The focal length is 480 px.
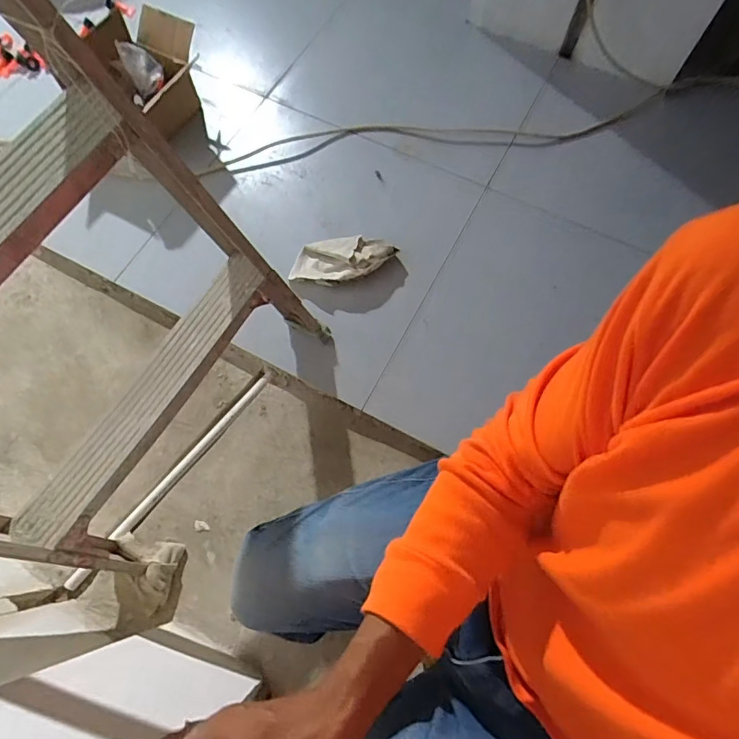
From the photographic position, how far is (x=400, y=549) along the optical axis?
1.280 feet

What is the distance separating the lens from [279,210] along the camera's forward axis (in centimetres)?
106.3

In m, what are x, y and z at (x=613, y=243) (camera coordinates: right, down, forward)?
(0.564, -0.292, 1.110)

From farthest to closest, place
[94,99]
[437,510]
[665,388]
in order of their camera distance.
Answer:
[94,99], [437,510], [665,388]

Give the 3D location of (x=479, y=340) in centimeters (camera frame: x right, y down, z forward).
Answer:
(23.3, -6.1, 101.4)

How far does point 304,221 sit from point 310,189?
2.78 inches

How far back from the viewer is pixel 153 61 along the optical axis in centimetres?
106.8

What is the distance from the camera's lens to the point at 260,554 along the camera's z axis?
57.2 centimetres

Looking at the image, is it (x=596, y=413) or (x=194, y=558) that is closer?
(x=596, y=413)

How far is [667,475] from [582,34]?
1.249 m

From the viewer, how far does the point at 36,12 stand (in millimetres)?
381

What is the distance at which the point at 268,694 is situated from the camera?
749mm

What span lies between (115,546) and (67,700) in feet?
1.194

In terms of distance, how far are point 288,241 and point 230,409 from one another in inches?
16.23

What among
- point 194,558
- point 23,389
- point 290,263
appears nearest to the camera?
point 194,558

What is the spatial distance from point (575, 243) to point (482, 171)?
27.2 centimetres

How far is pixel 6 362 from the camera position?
3.149ft

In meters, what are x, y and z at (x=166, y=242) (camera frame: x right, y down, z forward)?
(-0.434, -0.272, 1.026)

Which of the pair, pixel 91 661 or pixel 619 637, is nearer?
pixel 619 637

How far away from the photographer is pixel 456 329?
100.7cm

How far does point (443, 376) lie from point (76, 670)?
2.348 feet

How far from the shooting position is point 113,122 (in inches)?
17.91

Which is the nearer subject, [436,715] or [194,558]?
[436,715]
